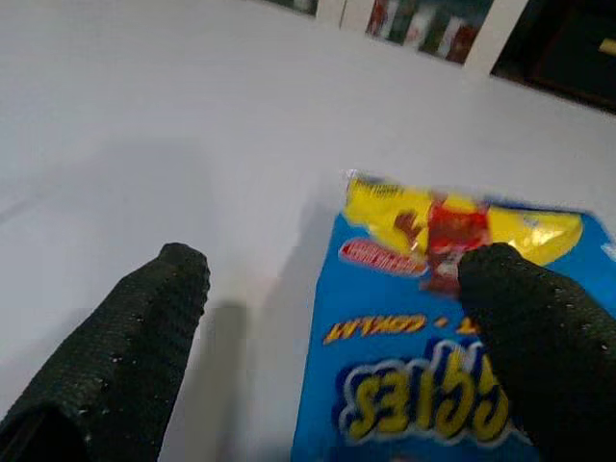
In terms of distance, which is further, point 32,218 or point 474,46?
point 474,46

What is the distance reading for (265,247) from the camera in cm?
16.3

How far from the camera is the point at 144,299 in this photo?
68mm

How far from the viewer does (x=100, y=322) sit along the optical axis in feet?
0.207

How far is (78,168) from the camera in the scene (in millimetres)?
173

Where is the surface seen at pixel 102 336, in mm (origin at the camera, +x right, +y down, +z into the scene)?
(-33, 17, 61)

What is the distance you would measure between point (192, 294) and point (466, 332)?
0.233ft

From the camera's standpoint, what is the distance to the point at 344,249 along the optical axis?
0.134m

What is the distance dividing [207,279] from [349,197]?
0.220 ft

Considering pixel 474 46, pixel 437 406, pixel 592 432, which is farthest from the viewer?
pixel 474 46

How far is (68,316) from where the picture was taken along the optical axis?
121mm

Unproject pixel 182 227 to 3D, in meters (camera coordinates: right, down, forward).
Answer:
(-0.052, 0.001, 0.161)

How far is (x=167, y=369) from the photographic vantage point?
7.3 centimetres

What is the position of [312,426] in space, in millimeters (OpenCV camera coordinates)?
(1, 52, 100)

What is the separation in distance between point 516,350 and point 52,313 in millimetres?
130

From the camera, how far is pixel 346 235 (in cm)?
13.8

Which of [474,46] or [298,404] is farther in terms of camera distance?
[474,46]

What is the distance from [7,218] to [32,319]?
0.049 meters

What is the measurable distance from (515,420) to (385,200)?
7.9 cm

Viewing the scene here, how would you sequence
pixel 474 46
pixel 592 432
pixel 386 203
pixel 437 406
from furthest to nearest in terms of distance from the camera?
1. pixel 474 46
2. pixel 386 203
3. pixel 437 406
4. pixel 592 432

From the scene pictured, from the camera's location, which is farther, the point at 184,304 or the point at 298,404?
the point at 298,404

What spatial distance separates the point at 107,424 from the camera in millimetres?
55

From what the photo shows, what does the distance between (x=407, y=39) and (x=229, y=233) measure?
81.6 cm
